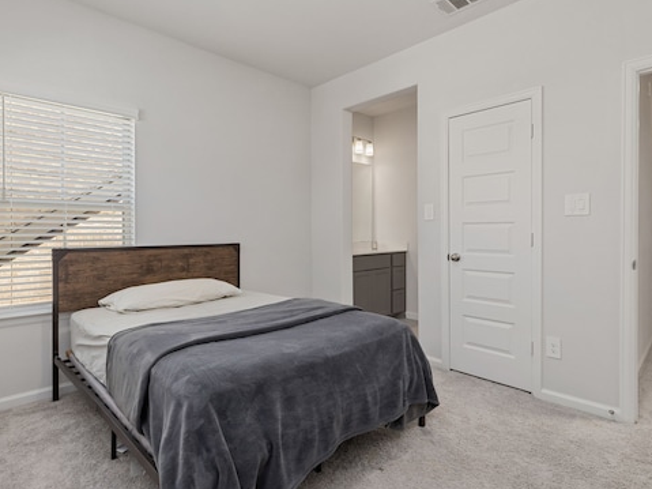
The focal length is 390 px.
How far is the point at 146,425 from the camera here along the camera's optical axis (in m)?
1.55

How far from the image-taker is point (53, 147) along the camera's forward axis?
2697 millimetres

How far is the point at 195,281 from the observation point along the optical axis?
9.74 feet

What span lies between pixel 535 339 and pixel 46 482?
2812mm

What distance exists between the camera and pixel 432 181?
3223 mm

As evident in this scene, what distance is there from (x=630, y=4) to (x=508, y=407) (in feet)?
8.15

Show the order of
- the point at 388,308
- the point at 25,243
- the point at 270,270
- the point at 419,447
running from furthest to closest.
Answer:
the point at 388,308 → the point at 270,270 → the point at 25,243 → the point at 419,447

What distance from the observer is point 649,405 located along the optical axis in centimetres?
245

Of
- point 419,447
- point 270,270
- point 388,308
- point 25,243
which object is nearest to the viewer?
point 419,447

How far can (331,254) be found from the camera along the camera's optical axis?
411 cm

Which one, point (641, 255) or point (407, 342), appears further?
point (641, 255)

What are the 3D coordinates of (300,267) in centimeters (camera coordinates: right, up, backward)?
(-27, -25, -424)

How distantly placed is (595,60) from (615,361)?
181 centimetres

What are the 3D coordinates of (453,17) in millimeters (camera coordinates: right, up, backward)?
(942, 1671, -2851)

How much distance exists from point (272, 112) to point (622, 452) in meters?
3.71

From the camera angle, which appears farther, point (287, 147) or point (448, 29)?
point (287, 147)

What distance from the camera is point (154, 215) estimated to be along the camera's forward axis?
124 inches

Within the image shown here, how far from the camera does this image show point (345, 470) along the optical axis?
1.84 metres

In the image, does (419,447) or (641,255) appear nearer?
(419,447)

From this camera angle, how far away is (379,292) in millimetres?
4598

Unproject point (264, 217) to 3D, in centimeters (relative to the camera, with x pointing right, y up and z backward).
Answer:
(-60, 27, -392)

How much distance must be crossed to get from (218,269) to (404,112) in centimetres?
307

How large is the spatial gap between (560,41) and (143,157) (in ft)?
10.00
